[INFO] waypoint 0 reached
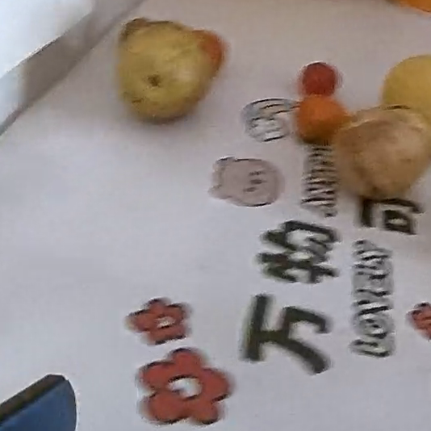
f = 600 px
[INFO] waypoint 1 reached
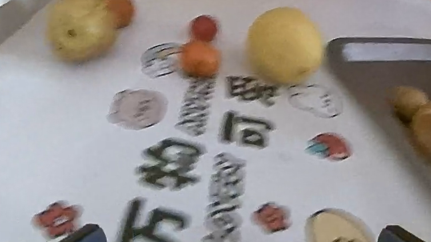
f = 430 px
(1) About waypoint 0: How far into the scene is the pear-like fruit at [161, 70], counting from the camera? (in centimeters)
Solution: 28.8 cm.
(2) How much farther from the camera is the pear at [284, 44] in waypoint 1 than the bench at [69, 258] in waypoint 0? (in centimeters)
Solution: 6.1 cm.
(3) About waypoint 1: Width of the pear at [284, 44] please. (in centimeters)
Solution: 5.8 cm.
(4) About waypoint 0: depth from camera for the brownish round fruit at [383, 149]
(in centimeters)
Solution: 27.0 cm.
